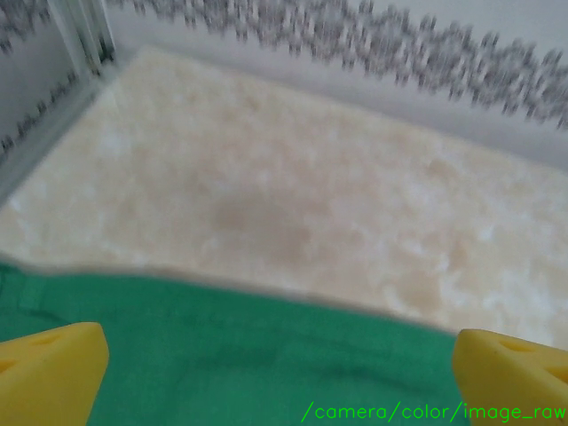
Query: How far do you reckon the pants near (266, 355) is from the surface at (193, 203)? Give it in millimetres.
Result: About 143 mm
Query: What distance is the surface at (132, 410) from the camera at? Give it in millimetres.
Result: About 214 mm
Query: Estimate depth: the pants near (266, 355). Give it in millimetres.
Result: About 238 mm
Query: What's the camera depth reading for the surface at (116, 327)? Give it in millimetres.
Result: About 238 mm
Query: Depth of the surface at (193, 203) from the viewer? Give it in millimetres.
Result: About 308 mm
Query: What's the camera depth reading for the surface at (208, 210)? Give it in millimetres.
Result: About 306 mm
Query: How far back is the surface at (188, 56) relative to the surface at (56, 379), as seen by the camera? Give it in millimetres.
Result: About 338 mm
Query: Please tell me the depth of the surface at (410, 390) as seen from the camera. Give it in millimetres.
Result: About 238 mm
